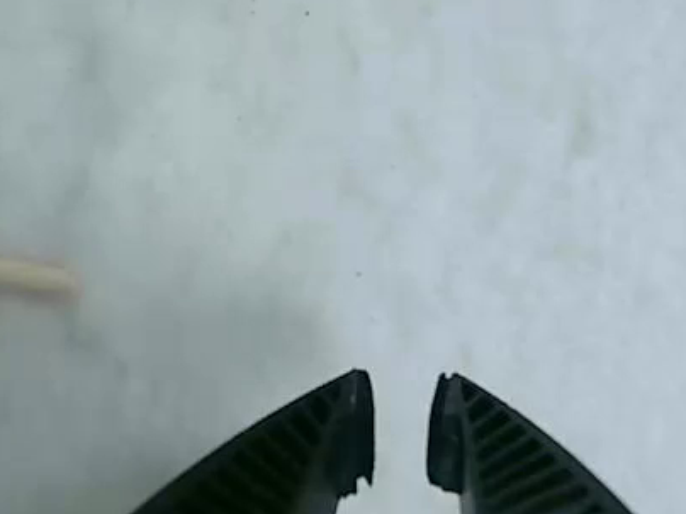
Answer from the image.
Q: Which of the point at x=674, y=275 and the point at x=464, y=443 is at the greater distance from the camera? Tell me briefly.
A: The farther one is the point at x=674, y=275.
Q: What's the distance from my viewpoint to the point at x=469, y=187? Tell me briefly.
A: The camera is 6 in from the point at x=469, y=187.
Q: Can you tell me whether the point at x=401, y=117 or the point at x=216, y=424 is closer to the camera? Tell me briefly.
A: Pretty sure it's the point at x=216, y=424.
